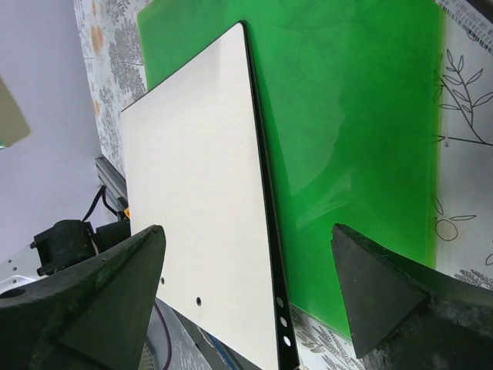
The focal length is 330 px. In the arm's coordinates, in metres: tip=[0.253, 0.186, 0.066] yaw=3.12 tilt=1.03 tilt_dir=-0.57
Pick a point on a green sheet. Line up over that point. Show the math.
Green sheet: at (347, 59)
Spot straight below the gripper: (339, 196)
Error right in the picture ≈ -0.004 m
Error up in the picture ≈ 0.069 m
Picture right, in the arm's axes = (cos(yaw), sin(yaw)) = (cos(3.12), sin(3.12)) = (-1.000, 0.022)
Picture up, in the arm's axes = (-sin(yaw), cos(yaw)) = (-0.022, -1.000)
Move = error right · picture right + error up · picture up = -0.004 · (-1.000, 0.022) + 0.069 · (-0.022, -1.000) = (0.002, -0.069) m
New position = tip + move = (0.253, 0.186) + (0.002, -0.069) = (0.255, 0.117) m
Length of the move = √(0.002² + (-0.069)²) = 0.069 m
Lined up before the move (within 0.02 m)? 0.069 ≥ 0.02, so no
